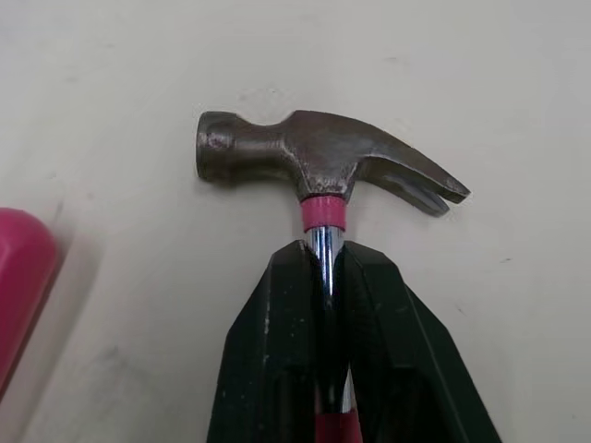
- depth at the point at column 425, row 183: 104 mm
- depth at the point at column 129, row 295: 97 mm
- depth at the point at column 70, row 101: 117 mm
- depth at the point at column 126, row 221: 104 mm
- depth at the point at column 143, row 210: 105 mm
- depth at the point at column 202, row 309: 97 mm
